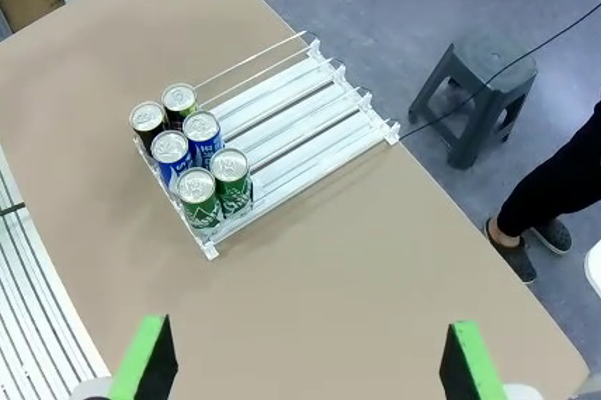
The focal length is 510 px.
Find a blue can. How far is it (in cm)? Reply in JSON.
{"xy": [202, 128], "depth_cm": 68.7}
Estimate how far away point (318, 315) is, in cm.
72.0
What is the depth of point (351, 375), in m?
0.683
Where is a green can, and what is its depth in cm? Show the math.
Location: (195, 188)
Endpoints: (182, 204), (216, 198)
Span in the image = sqrt((216 - 182)**2 + (204 - 198)**2) = 35 px
True span ~ 4.6 cm
Distance from the camera = focal length * true span / span in the image = 510 * 4.6 / 35 = 67.0 cm
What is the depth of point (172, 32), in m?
0.946
